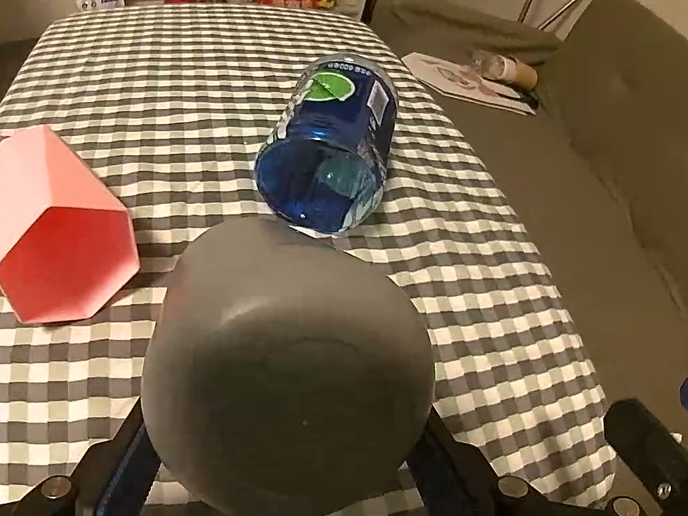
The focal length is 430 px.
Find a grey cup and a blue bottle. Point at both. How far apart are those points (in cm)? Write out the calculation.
Grey cup: at (289, 381), depth ≈ 7.6 cm
Blue bottle: at (330, 154), depth ≈ 19.7 cm
Difference across the image ≈ 8.6 cm
Depth difference = 19.7 - 7.6 = 12.1 cm
Distance = √(difference across the image² + depth difference²) = √(8.6² + 12.1²) = 14.8 cm
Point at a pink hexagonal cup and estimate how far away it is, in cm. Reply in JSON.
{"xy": [58, 230], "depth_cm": 14.8}
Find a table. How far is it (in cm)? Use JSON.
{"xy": [175, 112], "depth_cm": 28.8}
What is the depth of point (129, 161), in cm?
25.1
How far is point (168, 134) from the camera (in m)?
0.273
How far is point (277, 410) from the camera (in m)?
0.078
